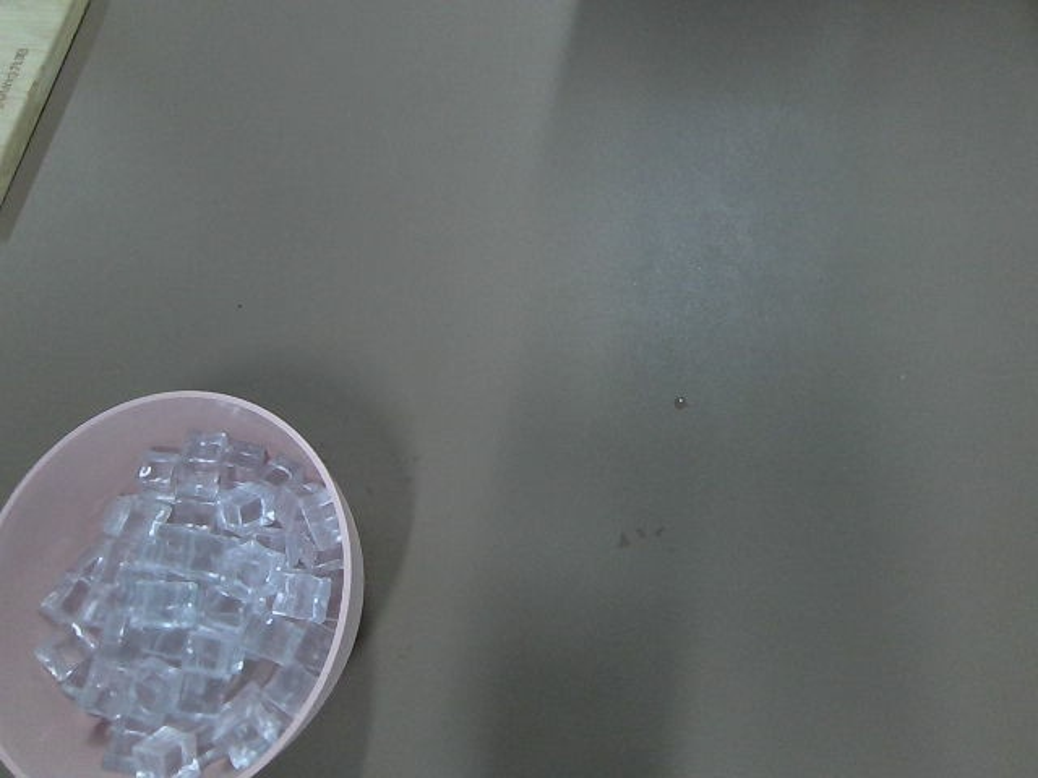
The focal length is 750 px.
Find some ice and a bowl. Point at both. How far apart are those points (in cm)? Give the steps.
Ice: pixel (164, 754), depth ≈ 36.3 cm
Bowl: pixel (49, 738), depth ≈ 36.8 cm
Offset across the image ≈ 6.0 cm
Depth offset = 36.8 − 36.3 = 0.5 cm
Straight-line distance = √(offset across the image² + depth offset²) = √(6.0² + 0.5²) = 6.0 cm
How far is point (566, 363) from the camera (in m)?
0.465
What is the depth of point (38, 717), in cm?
37.3
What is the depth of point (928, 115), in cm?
47.9
